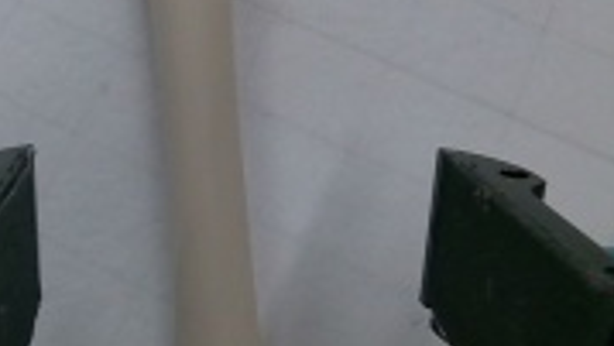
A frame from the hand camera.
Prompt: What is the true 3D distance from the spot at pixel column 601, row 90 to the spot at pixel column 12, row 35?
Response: Roughly 11 centimeters.

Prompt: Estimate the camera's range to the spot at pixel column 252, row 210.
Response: Roughly 14 centimeters.

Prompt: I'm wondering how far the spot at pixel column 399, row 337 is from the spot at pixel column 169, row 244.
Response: Roughly 4 centimeters.

